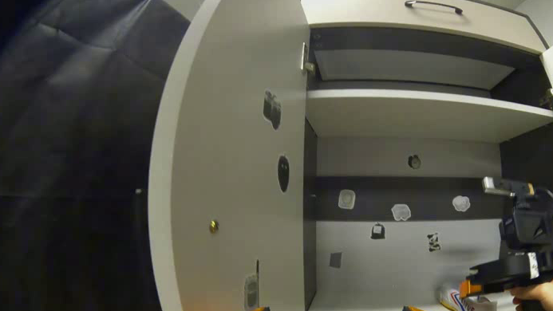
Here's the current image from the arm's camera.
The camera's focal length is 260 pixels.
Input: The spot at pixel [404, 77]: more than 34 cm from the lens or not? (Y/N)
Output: Y
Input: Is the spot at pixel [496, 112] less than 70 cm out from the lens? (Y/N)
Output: Y
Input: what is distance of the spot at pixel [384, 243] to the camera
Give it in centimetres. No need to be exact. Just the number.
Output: 53
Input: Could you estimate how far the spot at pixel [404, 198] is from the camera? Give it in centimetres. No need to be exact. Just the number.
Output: 54
